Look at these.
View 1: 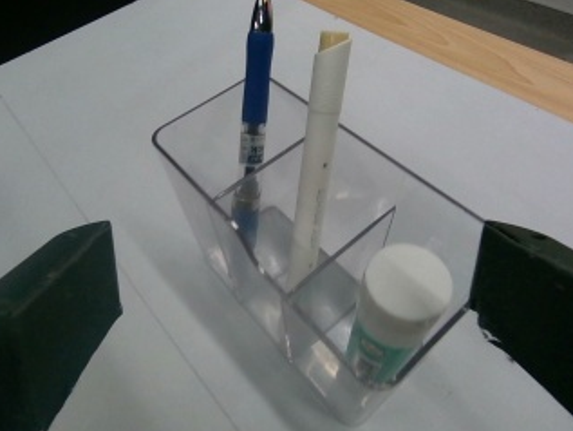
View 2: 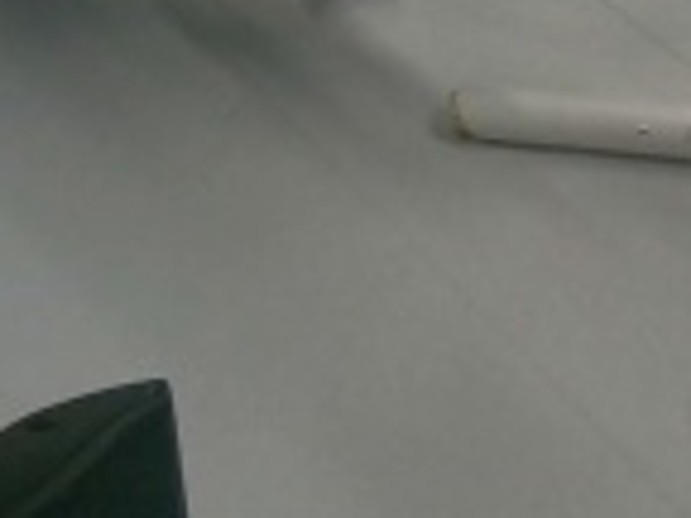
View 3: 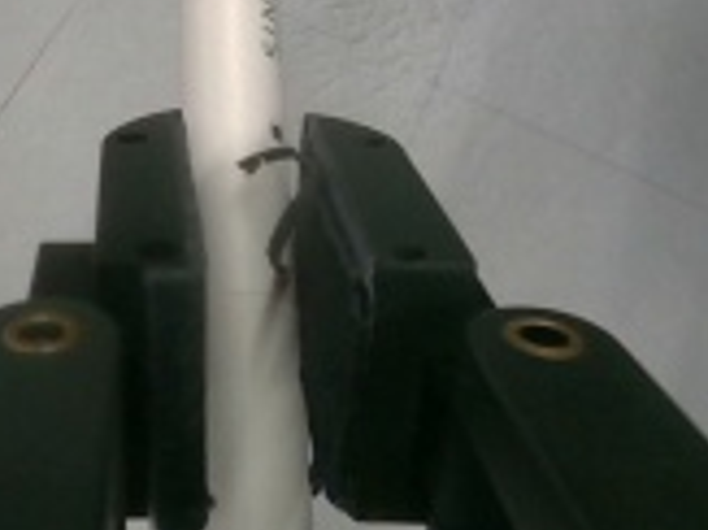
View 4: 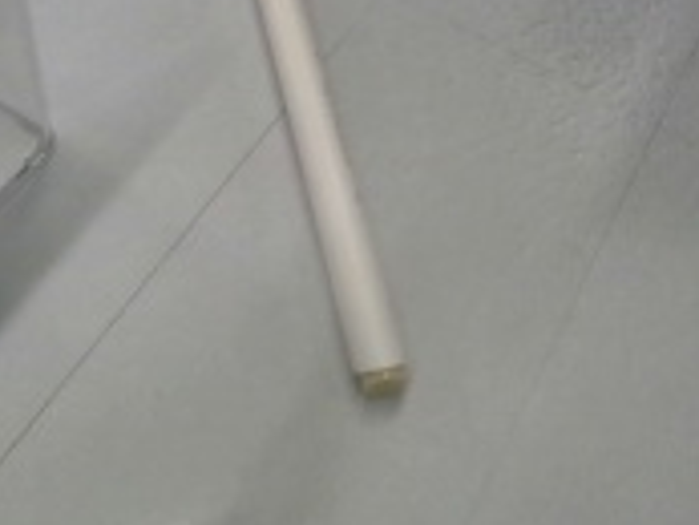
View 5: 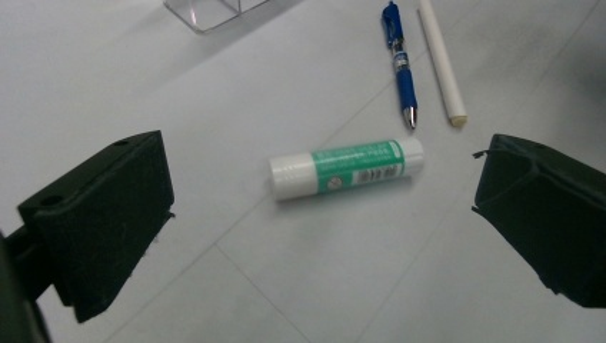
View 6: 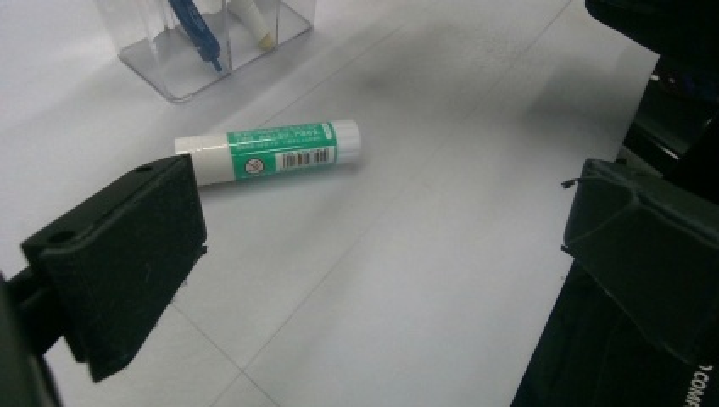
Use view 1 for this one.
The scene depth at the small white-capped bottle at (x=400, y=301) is 4.6 inches.
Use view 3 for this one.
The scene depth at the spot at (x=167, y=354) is 3.1 inches.
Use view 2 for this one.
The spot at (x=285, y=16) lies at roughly 11.8 inches from the camera.
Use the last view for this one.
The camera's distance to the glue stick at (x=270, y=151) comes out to 7.5 inches.
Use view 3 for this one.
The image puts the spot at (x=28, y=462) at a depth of 2.3 inches.
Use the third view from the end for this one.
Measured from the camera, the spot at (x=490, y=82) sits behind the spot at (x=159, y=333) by 2.2 inches.
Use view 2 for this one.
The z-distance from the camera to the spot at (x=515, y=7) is 11.4 inches.
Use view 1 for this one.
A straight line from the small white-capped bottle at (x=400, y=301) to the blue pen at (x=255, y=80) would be 3.6 inches long.
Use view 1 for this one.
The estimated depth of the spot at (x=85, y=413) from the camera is 7.5 inches.
